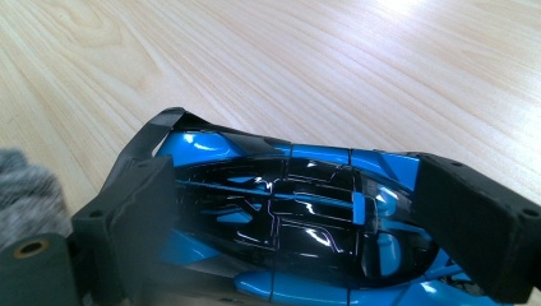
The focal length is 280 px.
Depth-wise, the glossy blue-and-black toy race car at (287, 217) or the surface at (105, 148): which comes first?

glossy blue-and-black toy race car at (287, 217)

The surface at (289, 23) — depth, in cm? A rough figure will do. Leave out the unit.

21

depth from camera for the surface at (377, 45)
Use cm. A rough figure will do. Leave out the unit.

20

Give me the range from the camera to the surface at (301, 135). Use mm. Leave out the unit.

152

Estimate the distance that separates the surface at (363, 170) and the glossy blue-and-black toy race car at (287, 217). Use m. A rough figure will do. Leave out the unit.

0.04

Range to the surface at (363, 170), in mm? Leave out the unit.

108

